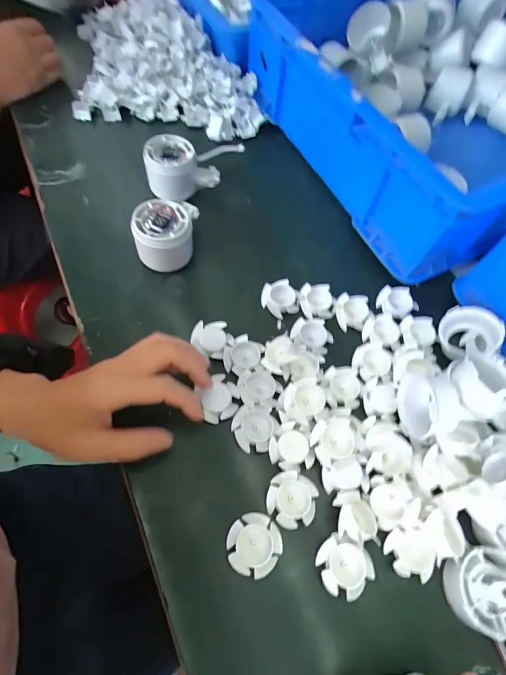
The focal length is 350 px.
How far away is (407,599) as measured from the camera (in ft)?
0.891

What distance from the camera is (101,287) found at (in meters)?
0.381

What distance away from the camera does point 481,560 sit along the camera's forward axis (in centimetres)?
27.2

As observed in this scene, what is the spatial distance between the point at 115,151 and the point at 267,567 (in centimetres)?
49.7

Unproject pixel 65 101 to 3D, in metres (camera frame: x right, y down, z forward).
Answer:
(-0.260, -0.327, 0.491)

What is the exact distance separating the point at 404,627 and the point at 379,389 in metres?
0.183

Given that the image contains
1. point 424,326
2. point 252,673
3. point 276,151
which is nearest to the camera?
point 252,673

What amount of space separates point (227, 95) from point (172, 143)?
149 mm

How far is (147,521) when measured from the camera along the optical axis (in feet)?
0.929

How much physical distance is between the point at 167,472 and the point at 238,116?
1.519 ft

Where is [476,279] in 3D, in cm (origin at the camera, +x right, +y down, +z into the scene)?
(22.8, -5.9, 36.2)

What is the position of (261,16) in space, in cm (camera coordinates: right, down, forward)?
(1.1, -39.2, 43.2)

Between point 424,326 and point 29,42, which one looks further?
point 29,42

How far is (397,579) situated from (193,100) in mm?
591

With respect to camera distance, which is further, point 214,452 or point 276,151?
point 276,151

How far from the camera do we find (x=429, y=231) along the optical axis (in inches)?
13.51

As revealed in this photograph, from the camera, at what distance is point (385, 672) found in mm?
247

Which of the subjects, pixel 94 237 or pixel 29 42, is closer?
pixel 94 237

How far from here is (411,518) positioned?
0.278 metres

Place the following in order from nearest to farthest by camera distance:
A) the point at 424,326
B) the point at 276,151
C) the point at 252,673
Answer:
the point at 252,673 → the point at 424,326 → the point at 276,151

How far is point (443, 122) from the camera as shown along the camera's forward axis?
538mm

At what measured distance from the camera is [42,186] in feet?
1.367

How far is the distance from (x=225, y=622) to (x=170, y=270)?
313 mm
